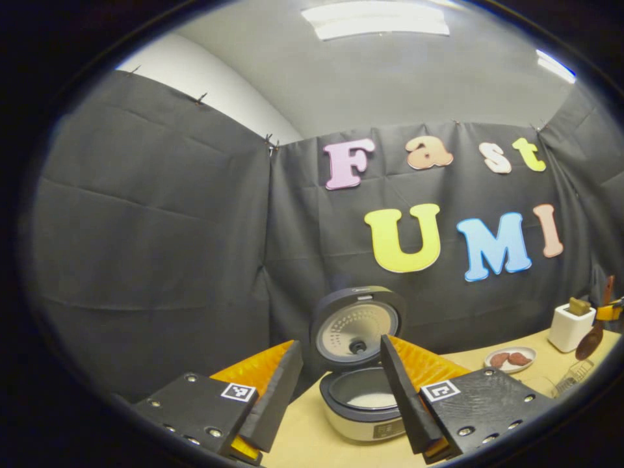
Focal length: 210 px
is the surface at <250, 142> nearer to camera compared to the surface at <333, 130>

Yep.

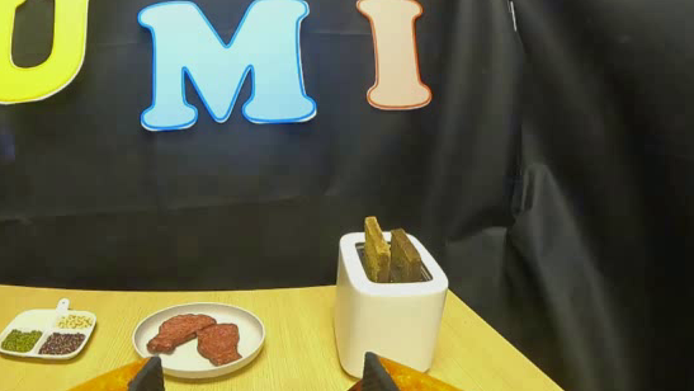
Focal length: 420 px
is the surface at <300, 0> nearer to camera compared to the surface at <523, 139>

Yep.

